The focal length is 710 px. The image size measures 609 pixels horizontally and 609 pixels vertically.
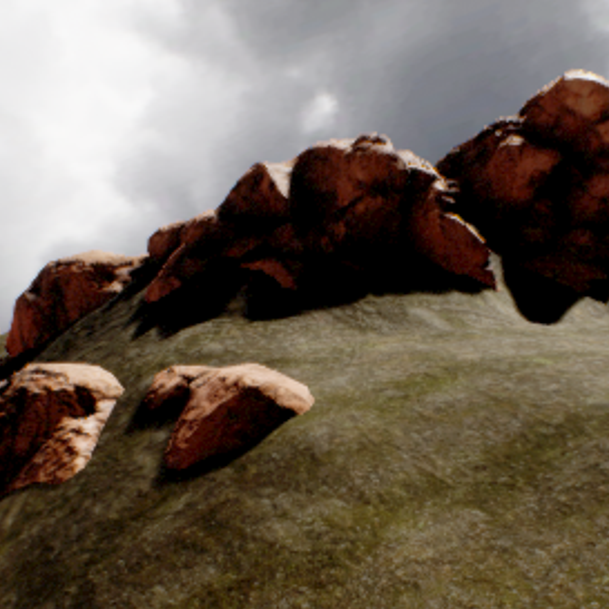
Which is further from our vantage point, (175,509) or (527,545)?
(175,509)

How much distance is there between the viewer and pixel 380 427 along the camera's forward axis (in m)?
13.1

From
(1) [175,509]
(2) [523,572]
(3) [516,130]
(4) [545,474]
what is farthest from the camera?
(3) [516,130]

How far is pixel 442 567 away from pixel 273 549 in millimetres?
2624

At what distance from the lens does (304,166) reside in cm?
2573

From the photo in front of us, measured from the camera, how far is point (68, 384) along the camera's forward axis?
1866 centimetres

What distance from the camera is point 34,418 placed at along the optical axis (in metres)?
18.2

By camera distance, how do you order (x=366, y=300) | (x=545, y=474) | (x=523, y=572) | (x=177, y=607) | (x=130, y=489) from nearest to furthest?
1. (x=523, y=572)
2. (x=177, y=607)
3. (x=545, y=474)
4. (x=130, y=489)
5. (x=366, y=300)

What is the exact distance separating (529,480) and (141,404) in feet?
31.9

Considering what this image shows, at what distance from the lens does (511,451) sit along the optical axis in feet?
39.2

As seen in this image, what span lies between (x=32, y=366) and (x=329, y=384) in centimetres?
872

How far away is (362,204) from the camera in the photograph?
912 inches

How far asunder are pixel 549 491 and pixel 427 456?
2.21 metres

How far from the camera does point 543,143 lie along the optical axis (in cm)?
3011

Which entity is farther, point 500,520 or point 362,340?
point 362,340

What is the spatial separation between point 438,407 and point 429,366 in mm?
2051

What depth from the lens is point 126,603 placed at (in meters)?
10.5

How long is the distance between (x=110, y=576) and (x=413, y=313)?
1187cm

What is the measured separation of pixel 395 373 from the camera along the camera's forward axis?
15.6 metres

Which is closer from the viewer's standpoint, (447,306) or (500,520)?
(500,520)

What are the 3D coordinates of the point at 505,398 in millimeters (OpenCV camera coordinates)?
(3969, 1866, 13623)

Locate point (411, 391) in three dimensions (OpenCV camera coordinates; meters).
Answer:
(2.24, 1.84, 14.52)

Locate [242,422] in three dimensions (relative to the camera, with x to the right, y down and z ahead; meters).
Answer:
(-1.15, 2.30, 13.54)
